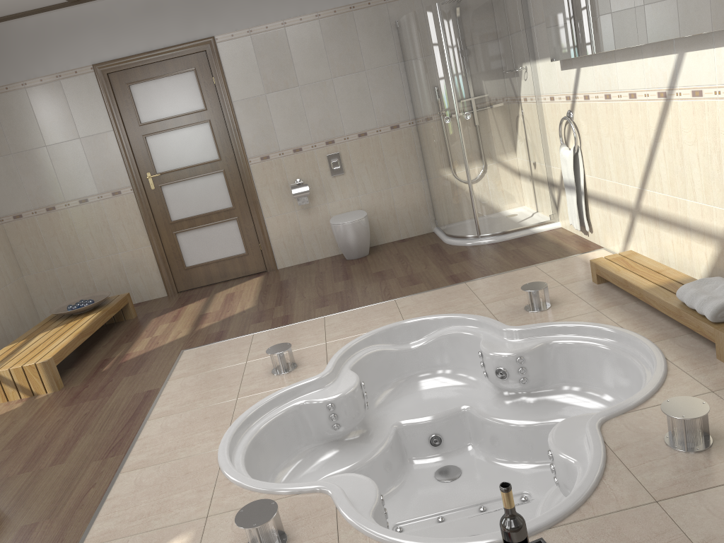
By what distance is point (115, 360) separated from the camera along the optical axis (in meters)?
4.44

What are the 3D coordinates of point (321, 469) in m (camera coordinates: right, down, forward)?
(-0.21, 1.02, 3.24)

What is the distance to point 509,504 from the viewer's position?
5.47 feet

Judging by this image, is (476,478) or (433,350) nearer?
(476,478)

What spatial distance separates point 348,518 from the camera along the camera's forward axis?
2.16 metres

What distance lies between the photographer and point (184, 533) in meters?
2.32

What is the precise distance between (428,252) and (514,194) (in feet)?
2.77

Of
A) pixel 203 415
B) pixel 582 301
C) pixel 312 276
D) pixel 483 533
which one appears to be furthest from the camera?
pixel 312 276

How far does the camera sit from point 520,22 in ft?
15.5

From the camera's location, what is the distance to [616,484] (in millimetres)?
2042

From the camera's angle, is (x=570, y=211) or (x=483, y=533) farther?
(x=570, y=211)

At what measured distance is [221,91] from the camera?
5499 millimetres

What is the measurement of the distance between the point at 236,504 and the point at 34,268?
430 cm

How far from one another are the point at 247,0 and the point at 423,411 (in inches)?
150

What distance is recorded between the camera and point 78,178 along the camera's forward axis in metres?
5.60

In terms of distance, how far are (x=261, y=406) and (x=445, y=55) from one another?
3.08 meters

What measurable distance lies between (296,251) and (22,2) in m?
2.93

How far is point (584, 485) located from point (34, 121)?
532 centimetres

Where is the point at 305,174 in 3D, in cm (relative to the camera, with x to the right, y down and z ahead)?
(-52, -89, 575)

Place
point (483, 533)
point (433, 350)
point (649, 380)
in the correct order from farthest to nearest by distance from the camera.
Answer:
point (433, 350) > point (483, 533) > point (649, 380)

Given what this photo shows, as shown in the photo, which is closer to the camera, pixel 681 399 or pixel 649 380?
pixel 681 399

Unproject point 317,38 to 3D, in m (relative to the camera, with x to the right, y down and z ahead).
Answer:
(-0.39, -2.03, 5.46)

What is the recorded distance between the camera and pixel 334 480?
251cm
